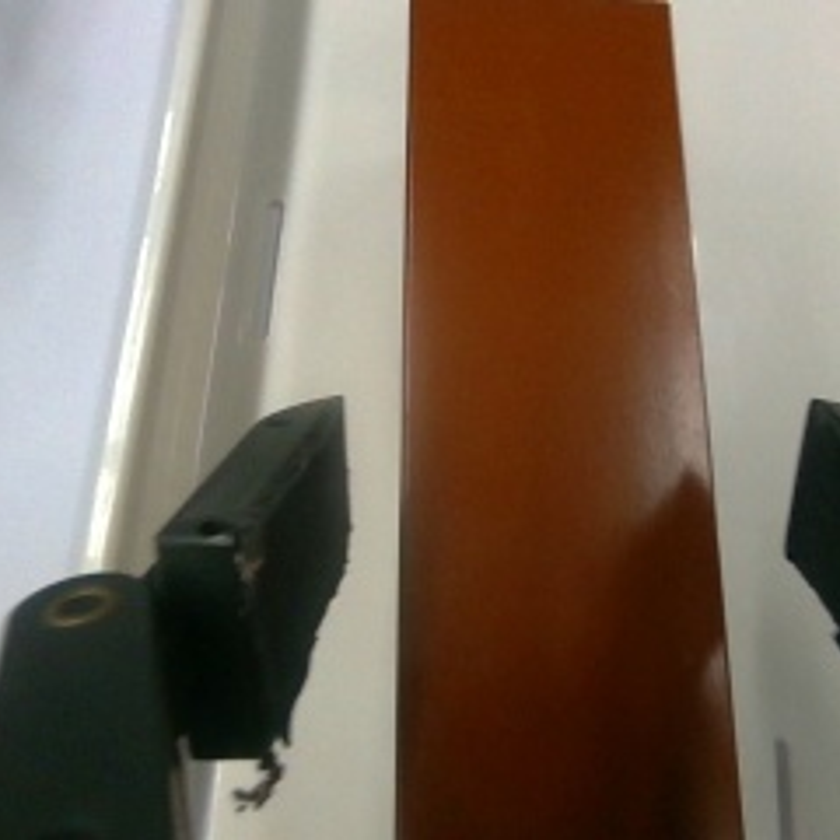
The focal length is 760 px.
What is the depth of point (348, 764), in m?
0.15
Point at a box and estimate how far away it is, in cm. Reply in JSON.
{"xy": [551, 435], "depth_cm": 11.5}
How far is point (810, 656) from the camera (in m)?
0.17
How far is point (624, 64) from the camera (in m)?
0.14
